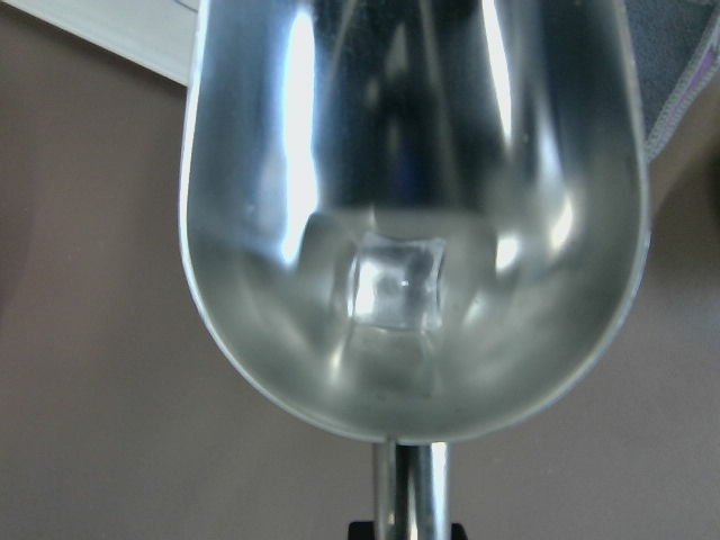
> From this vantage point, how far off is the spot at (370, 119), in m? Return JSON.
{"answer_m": 0.132}
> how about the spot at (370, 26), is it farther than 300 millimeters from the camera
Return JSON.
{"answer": false}
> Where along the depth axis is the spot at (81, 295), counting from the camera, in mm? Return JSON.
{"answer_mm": 301}
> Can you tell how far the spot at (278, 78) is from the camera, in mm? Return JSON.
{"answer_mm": 132}
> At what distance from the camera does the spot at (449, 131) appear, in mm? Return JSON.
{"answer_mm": 133}
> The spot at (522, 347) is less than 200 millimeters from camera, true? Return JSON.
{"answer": true}
